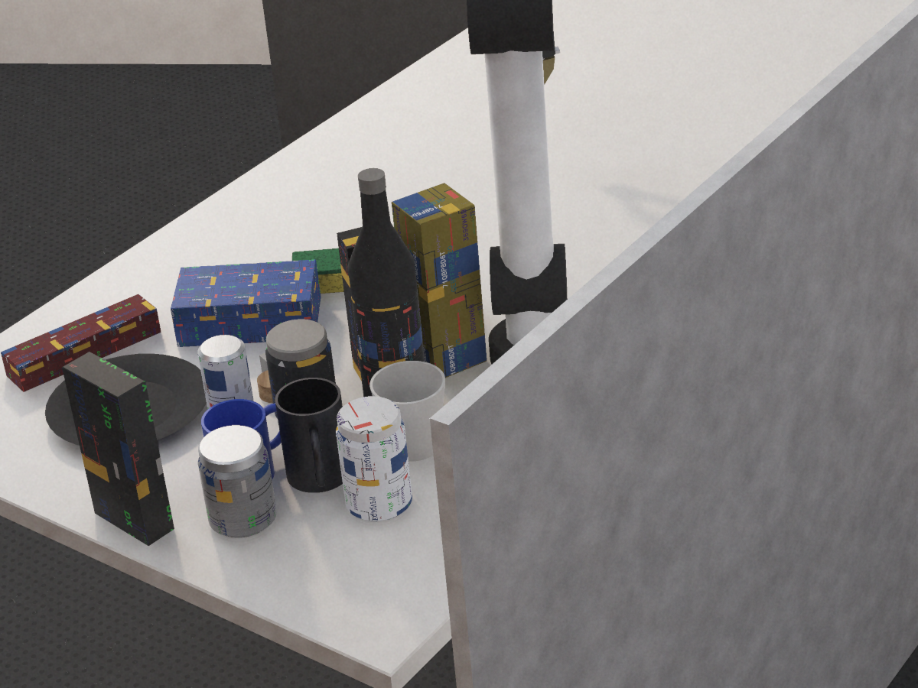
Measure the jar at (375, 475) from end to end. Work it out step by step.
True size: about 13.6 cm
Endpoints: (366, 396), (381, 521)
Size in pixels = sqrt((381 - 366)^2 + (521 - 396)^2) = 126 px
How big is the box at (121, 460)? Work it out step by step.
True size: about 21.0 cm
Endpoints: (99, 357), (140, 541)
Size in pixels = sqrt((140 - 99)^2 + (541 - 357)^2) = 189 px
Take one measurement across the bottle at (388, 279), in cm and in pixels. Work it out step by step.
True size: about 7.5 cm
Endpoints: (349, 284), (415, 277)
Size in pixels = sqrt((415 - 349)^2 + (284 - 277)^2) = 66 px
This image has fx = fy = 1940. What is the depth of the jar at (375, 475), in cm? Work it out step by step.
Depth = focal length * true size / size in pixels = 1940 * 13.6 / 126 = 209.4 cm
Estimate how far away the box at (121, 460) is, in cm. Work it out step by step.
Depth = focal length * true size / size in pixels = 1940 * 21.0 / 189 = 215.6 cm
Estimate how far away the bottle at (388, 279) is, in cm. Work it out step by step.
Depth = focal length * true size / size in pixels = 1940 * 7.5 / 66 = 220.5 cm
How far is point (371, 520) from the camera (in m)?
2.098
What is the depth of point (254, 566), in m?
2.057
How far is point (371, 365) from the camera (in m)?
2.233
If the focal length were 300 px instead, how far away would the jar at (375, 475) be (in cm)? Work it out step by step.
Depth = focal length * true size / size in pixels = 300 * 13.6 / 126 = 32.4 cm
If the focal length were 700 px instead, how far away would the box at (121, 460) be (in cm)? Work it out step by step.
Depth = focal length * true size / size in pixels = 700 * 21.0 / 189 = 77.8 cm
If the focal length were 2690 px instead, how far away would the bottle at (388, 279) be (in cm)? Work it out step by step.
Depth = focal length * true size / size in pixels = 2690 * 7.5 / 66 = 305.7 cm
